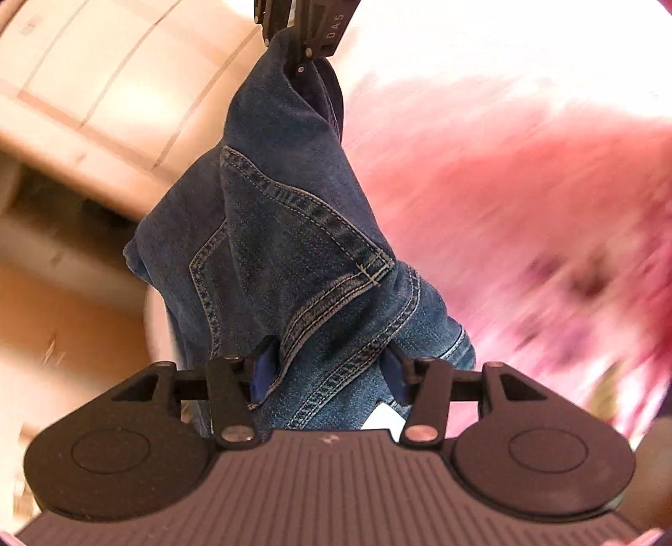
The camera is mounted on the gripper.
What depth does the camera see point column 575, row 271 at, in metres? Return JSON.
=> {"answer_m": 0.26}
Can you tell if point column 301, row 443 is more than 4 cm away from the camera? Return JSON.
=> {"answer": true}
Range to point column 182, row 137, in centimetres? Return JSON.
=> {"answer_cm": 170}
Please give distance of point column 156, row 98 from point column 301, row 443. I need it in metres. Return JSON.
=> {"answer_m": 2.10}
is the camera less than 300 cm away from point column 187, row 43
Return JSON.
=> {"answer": true}
